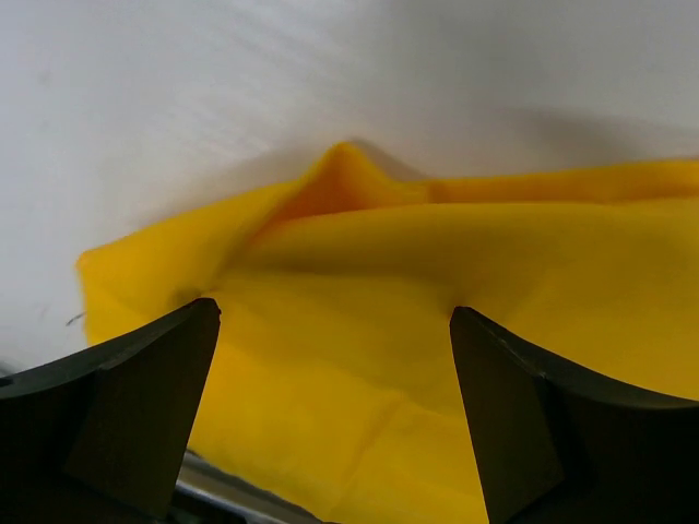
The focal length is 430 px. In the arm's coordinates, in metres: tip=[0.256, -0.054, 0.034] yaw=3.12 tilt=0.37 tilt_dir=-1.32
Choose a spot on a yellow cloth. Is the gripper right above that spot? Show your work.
Yellow cloth: pixel (339, 270)
Spot straight below the gripper: (336, 297)
Error right in the image ≈ 0.002 m
Error up in the image ≈ 0.012 m
Image right, in the arm's axes = (cos(yaw), sin(yaw)) = (cos(3.12), sin(3.12)) = (-1.000, 0.022)
Image up, in the arm's axes = (-sin(yaw), cos(yaw)) = (-0.022, -1.000)
Move = error right × image right + error up × image up = 0.002 × (-1.000, 0.022) + 0.012 × (-0.022, -1.000) = (-0.002, -0.012) m
Target = tip + move = (0.256, -0.054) + (-0.002, -0.012) = (0.254, -0.066) m
Distance to move = √((-0.002)² + (-0.012)²) = 0.012 m
Lined up (within 0.02 m)? 0.012 < 0.02, so yes
